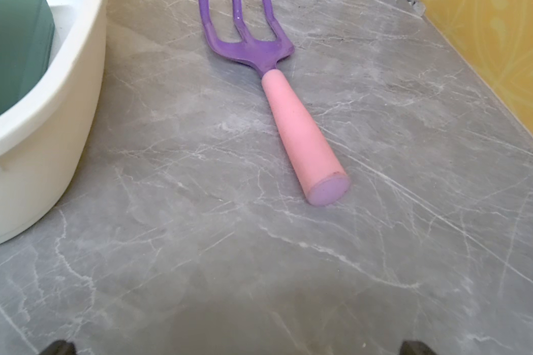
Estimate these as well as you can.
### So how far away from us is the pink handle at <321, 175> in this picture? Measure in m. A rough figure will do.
0.19 metres from the camera.

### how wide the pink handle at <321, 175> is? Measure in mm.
Approximately 23 millimetres.

